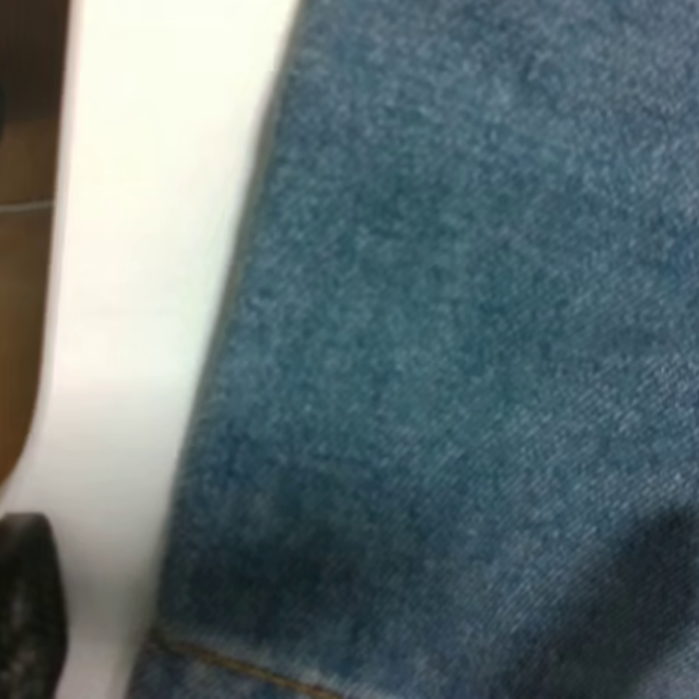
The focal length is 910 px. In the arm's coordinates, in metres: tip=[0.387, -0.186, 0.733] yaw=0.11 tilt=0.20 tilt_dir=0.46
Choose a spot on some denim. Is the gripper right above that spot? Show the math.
Denim: pixel (536, 347)
Spot straight below the gripper: (390, 545)
Offset right in the picture ≈ 0.020 m
Offset up in the picture ≈ 0.028 m
Picture right, in the arm's axes = (cos(yaw), sin(yaw)) = (cos(0.11), sin(0.11)) = (0.994, 0.110)
Picture up, in the arm's axes = (-sin(yaw), cos(yaw)) = (-0.110, 0.994)
Move = offset right · picture right + offset up · picture up = 0.020 · (0.994, 0.110) + 0.028 · (-0.110, 0.994) = (0.017, 0.030) m
Goal = tip + move = (0.387, -0.186) + (0.017, 0.030) = (0.404, -0.156) m
Distance to move = √(0.017² + 0.030²) = 0.034 m
Lined up (within 0.02 m)? 0.034 ≥ 0.02, so no
